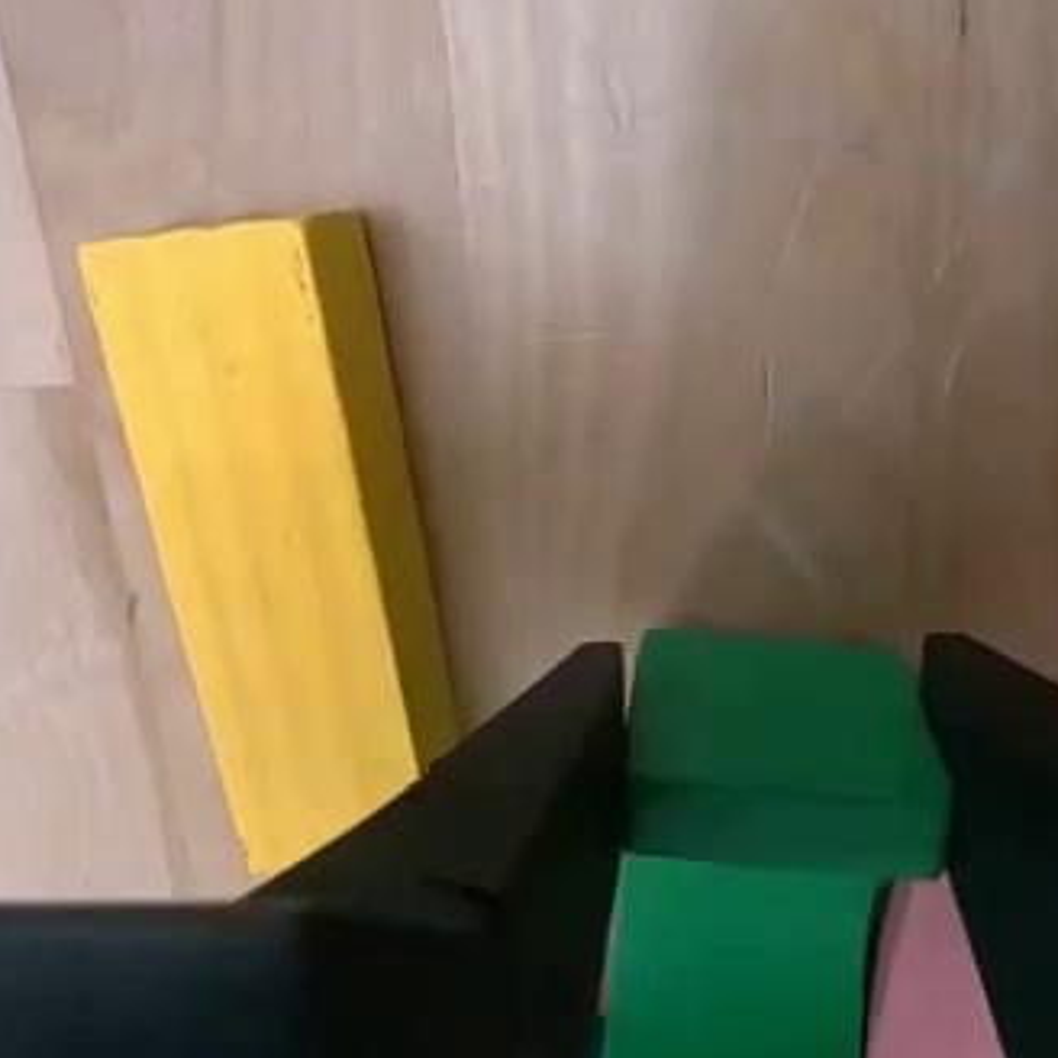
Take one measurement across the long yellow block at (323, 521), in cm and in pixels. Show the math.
Real size ≈ 2.6 cm
Edges: (162, 562), (415, 498)
Size in the image = √((415 - 162)² + (562 - 498)²) = 261 px
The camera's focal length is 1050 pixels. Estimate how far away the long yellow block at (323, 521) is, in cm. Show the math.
Depth = focal length × real size / size in the image = 1050 × 2.6 / 261 = 10.5 cm
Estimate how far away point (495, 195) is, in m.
0.105
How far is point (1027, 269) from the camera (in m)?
0.103
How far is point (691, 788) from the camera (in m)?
0.091
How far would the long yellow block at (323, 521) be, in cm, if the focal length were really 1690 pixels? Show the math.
Depth = focal length × real size / size in the image = 1690 × 2.6 / 261 = 16.8 cm
